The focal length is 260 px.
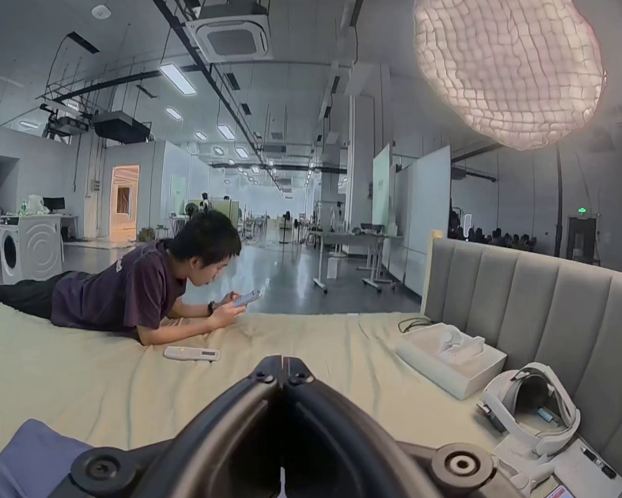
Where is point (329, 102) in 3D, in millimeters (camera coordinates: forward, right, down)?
(6287, 566, -3884)

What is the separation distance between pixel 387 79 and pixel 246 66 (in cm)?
353.8

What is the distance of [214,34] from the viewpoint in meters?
2.401

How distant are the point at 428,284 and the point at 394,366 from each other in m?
0.534

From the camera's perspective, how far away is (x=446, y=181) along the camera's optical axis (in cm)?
249.3

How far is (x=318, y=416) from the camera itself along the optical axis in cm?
6.8

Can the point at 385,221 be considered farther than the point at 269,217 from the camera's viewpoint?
No

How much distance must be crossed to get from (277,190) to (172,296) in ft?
21.383

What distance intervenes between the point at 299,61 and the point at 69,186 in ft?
22.772

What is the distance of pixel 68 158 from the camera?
15.802ft

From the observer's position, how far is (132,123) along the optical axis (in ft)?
16.935

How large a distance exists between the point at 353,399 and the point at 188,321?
2.119 feet

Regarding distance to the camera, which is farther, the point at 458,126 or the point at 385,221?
the point at 458,126

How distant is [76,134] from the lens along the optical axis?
15.579 ft

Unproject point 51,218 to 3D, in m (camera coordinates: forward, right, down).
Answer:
(1.726, -2.598, -0.324)

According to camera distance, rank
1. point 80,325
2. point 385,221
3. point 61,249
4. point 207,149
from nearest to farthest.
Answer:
point 80,325 < point 61,249 < point 385,221 < point 207,149

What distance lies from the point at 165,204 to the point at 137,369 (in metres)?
6.943

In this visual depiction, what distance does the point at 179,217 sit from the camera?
625.7 cm

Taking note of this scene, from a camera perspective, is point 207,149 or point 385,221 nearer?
point 385,221

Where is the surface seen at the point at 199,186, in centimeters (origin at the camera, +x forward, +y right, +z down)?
(681.9, -312.5, -180.5)

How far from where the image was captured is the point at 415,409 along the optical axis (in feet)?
1.579

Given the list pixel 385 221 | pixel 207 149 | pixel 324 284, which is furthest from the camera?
pixel 207 149

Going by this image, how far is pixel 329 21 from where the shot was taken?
3667 millimetres
